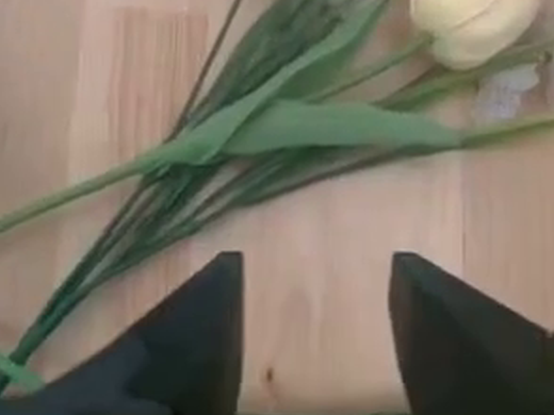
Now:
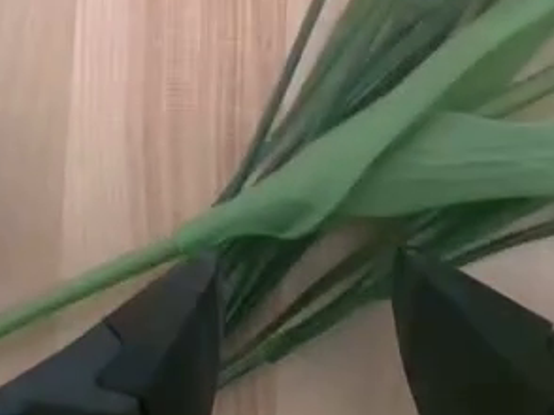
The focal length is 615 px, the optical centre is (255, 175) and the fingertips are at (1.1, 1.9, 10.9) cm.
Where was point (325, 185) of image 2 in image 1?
[218, 135]
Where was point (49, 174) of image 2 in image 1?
[60, 129]
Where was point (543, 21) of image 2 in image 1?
[338, 53]
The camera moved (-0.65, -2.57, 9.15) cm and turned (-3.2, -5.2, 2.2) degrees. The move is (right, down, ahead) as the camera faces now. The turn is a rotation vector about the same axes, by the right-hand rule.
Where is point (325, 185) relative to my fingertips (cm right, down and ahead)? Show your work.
In image 1: (218, 135)
Lens distortion: small
Without the rotation = (218, 135) rotated by (3.2, 5.2, -2.2) degrees = (272, 101)
Disparity in y = 101 - 185 = -84 px
Pixels from centre = 101 - 175 = -74 px
Depth = (focal length * move down - pixels from centre * move ahead) / disparity = (615 * (-2.57) - (-74) * 9.15) / (-84) = (-1580.55 - (-677.1)) / (-84) = -903.45 / (-84) = 10.8 cm
Right of the camera = (x - centre x) * depth / focal length = (325 - 255) * 10.8 / 615 = 1.2 cm
Down from the camera = (y - centre y) * depth / focal length = (185 - 175) * 10.8 / 615 = 0.2 cm
From the fingertips = (right, down, depth) - fingertips = (1.2, 0.2, 10.8) - (1.1, 1.9, 10.9) = (0.1, -1.7, -0.1) cm
If I closed now, would that point be between the fingertips? maybe
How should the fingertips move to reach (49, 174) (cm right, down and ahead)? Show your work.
In image 1: (60, 129)
Lens distortion: small
Without the rotation = (60, 129) rotated by (3.2, 5.2, -2.2) degrees = (117, 102)
Disparity in y = 102 - 174 = -72 px
Pixels from centre = 102 - 175 = -73 px
Depth = (focal length * move down - pixels from centre * move ahead) / disparity = (615 * (-2.57) - (-73) * 9.15) / (-72) = (-1580.55 - (-667.95)) / (-72) = -912.6 / (-72) = 12.7 cm
Right of the camera = (x - centre x) * depth / focal length = (49 - 255) * 12.7 / 615 = -4.3 cm
Down from the camera = (y - centre y) * depth / focal length = (174 - 175) * 12.7 / 615 = 0.0 cm
From the fingertips = (right, down, depth) - fingertips = (-4.3, 0.0, 12.7) - (1.1, 1.9, 10.9) = (-5.4, -1.9, 1.8) cm
If I closed now, would that point be between the fingertips? no
